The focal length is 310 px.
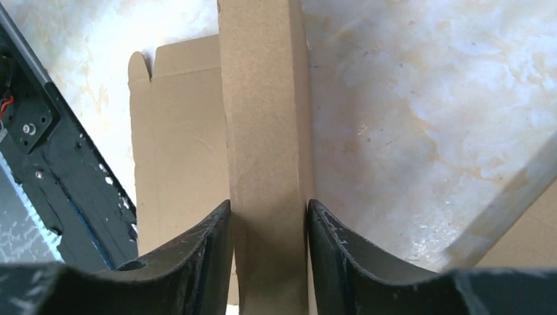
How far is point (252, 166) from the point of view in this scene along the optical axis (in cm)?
12.5

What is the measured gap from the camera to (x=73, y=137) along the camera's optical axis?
348 millimetres

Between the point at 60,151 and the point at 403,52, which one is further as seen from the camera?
the point at 60,151

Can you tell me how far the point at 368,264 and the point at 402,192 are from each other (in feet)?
0.579

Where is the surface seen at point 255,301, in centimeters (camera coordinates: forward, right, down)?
(12.5, -0.9, 6.0)

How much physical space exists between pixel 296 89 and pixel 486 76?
0.164 metres

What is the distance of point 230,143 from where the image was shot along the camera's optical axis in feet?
0.413

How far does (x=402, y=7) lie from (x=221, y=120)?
0.569 feet

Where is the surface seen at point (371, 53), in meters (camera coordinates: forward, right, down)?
(0.240, 0.072, -0.081)

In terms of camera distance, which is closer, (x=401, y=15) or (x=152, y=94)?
(x=401, y=15)

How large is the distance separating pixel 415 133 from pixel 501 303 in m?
0.218

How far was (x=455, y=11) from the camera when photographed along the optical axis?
0.721 feet

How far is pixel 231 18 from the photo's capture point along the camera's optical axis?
12.4 centimetres

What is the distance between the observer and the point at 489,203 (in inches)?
8.47

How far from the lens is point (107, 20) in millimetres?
329

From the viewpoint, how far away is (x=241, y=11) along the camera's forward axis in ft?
0.406

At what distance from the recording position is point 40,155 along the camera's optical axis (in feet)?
1.186

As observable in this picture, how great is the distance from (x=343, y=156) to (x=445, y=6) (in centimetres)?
13.1

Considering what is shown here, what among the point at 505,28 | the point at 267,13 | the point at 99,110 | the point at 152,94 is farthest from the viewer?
the point at 99,110

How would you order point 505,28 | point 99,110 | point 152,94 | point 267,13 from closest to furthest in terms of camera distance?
point 267,13 < point 505,28 < point 152,94 < point 99,110

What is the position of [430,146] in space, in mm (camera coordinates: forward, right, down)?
(227, 113, -8)

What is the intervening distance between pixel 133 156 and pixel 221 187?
4.29 inches

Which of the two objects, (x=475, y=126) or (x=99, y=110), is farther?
(x=99, y=110)
